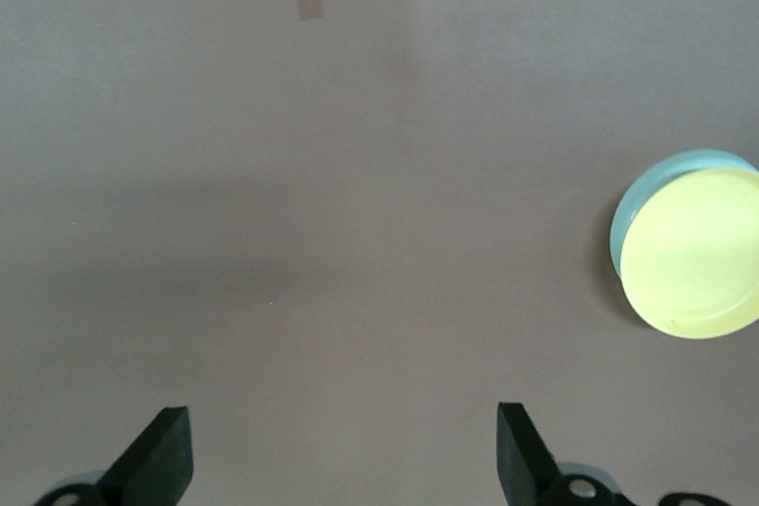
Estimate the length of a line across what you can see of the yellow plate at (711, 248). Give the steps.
Real size ~ 18.3 cm
Edges: (711, 168), (711, 337)
Size in pixels = 337 - 168 = 169 px
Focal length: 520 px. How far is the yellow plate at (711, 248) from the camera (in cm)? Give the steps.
Distance = focal length * real size / size in pixels = 520 * 18.3 / 169 = 56.3 cm
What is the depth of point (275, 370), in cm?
59.9
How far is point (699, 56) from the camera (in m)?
0.515
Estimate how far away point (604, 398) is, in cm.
60.7
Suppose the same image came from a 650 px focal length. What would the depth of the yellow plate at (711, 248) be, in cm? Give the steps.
Distance = focal length * real size / size in pixels = 650 * 18.3 / 169 = 70.4 cm
